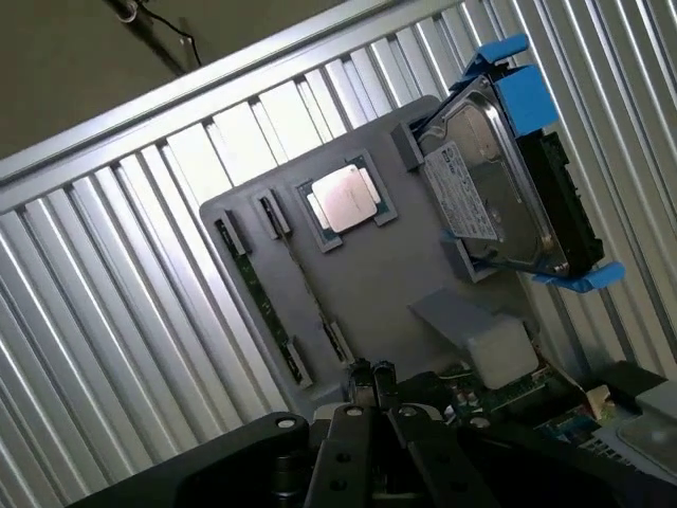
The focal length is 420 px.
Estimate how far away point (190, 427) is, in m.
0.340
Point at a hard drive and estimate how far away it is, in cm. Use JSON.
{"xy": [504, 191], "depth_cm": 20.0}
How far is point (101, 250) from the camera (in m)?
0.330
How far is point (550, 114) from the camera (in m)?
0.175
